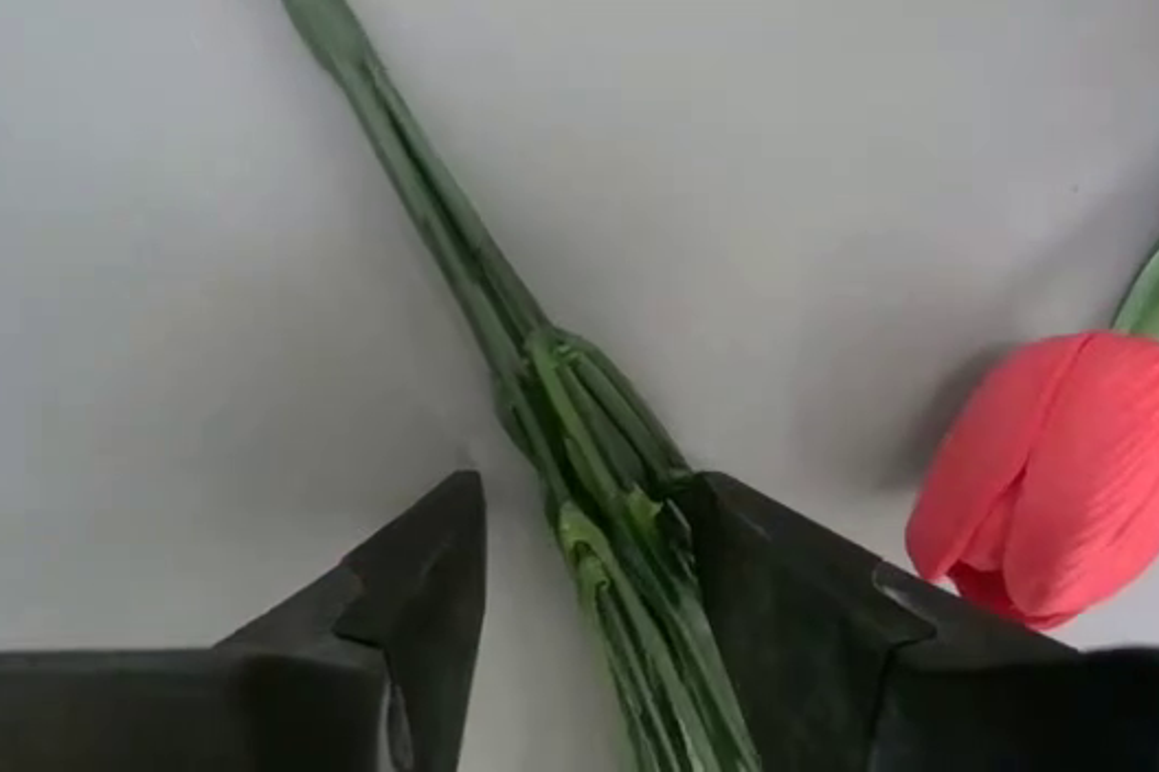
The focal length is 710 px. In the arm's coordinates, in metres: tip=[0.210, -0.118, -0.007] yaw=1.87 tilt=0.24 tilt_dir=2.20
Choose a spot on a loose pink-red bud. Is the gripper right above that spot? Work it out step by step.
Loose pink-red bud: at (1054, 477)
Where the gripper would land: (588, 507)
Error right in the picture ~ 0.063 m
Error up in the picture ~ 0.008 m
Picture right, in the arm's axes = (cos(yaw), sin(yaw)) = (cos(1.87), sin(1.87)) = (-0.295, 0.956)
Picture up, in the arm's axes = (-sin(yaw), cos(yaw)) = (-0.956, -0.295)
Move = error right * picture right + error up * picture up = 0.063 * (-0.295, 0.956) + 0.008 * (-0.956, -0.295) = (-0.026, 0.058) m
Goal = tip + move = (0.210, -0.118) + (-0.026, 0.058) = (0.184, -0.060) m
Distance to move = sqrt((-0.026)**2 + 0.058**2) = 0.064 m
Lined up (within 0.02 m)? 0.064 >= 0.02, so no
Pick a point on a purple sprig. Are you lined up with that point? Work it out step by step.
Purple sprig: at (593, 477)
Where the gripper would land: (588, 507)
Error right in the picture ~ 0.000 m
Error up in the picture ~ 0.006 m
Picture right, in the arm's axes = (cos(yaw), sin(yaw)) = (cos(1.87), sin(1.87)) = (-0.295, 0.956)
Picture up, in the arm's axes = (-sin(yaw), cos(yaw)) = (-0.956, -0.295)
Move = error right * picture right + error up * picture up = 0.000 * (-0.295, 0.956) + 0.006 * (-0.956, -0.295) = (-0.006, -0.002) m
Goal = tip + move = (0.210, -0.118) + (-0.006, -0.002) = (0.204, -0.120) m
Distance to move = sqrt((-0.006)**2 + (-0.002)**2) = 0.006 m
Lined up (within 0.02 m)? 0.006 < 0.02, so yes
